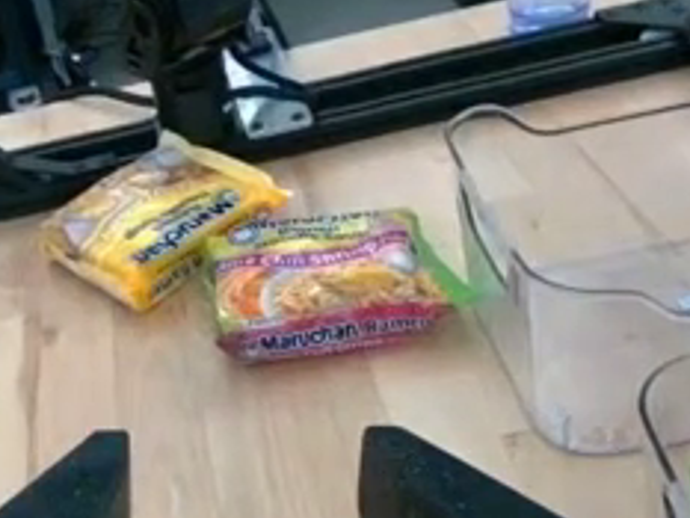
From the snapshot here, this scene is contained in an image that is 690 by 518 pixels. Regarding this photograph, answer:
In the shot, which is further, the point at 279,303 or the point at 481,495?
the point at 279,303

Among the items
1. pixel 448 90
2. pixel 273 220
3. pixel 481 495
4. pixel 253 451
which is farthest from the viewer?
pixel 448 90

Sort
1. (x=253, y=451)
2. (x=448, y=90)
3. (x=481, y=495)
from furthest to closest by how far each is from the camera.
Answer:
(x=448, y=90), (x=253, y=451), (x=481, y=495)

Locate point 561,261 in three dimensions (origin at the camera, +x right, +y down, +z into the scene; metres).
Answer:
(0.121, 0.003, 0.591)

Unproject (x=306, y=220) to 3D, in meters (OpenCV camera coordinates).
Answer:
(-0.026, -0.023, 0.596)

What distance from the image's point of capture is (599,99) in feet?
2.422

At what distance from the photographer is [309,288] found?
1.760ft

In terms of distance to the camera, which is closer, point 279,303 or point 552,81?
point 279,303

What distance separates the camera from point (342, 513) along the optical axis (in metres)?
0.446

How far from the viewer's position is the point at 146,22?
64.5cm

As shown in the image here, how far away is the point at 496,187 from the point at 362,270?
0.150m

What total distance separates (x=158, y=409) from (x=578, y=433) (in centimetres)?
21.1

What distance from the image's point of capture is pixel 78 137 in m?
0.732

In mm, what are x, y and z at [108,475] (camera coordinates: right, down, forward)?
(-22, 20, 87)

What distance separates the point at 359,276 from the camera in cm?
54.2

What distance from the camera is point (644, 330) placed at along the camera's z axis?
452 millimetres

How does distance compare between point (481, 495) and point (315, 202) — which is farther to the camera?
point (315, 202)

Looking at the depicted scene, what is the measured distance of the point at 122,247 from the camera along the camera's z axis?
0.588 metres

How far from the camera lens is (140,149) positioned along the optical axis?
723 mm

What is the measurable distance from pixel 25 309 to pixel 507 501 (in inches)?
21.93

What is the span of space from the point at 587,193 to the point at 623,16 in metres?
0.211

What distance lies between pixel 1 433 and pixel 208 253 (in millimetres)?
168

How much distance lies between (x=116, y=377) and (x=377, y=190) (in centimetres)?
22.9
